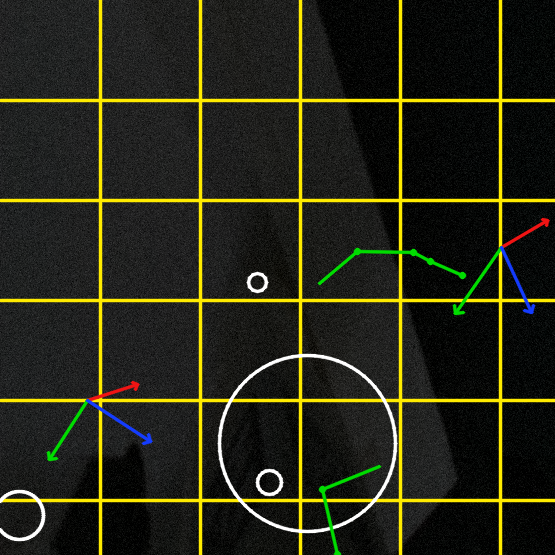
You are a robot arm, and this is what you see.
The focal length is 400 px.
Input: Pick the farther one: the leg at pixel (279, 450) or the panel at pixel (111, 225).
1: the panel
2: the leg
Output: 1: the panel
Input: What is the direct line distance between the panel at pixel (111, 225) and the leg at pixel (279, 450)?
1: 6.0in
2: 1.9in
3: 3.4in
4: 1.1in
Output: 3: 3.4in
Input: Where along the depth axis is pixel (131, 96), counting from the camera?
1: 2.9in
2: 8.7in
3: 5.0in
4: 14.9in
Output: 3: 5.0in
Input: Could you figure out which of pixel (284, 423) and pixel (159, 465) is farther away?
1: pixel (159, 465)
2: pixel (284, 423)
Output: 1: pixel (159, 465)
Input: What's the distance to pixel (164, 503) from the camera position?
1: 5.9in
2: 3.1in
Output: 1: 5.9in
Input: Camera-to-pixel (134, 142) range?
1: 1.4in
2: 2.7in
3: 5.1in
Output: 3: 5.1in
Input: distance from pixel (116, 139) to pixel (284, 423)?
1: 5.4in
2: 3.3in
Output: 2: 3.3in
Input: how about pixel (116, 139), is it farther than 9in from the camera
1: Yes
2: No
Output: 2: No
